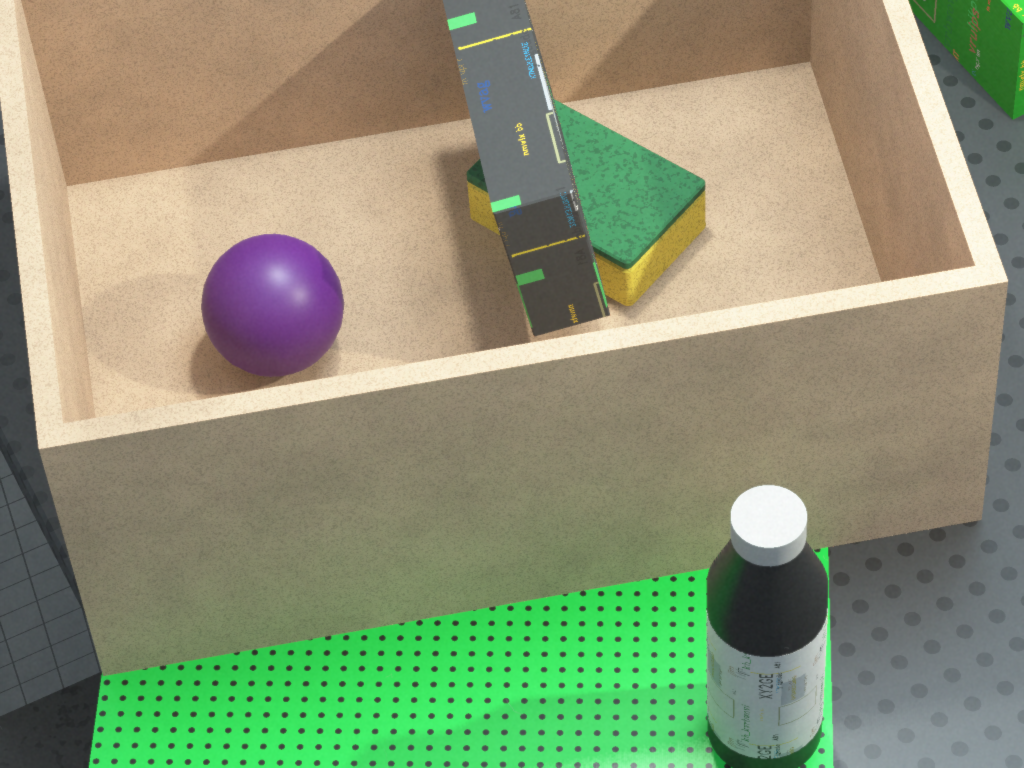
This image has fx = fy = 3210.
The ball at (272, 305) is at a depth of 1.5 m.
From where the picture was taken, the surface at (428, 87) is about 1.6 m away.
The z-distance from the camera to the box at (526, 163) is 1.4 m.
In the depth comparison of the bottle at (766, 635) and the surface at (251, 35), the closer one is the bottle at (766, 635).
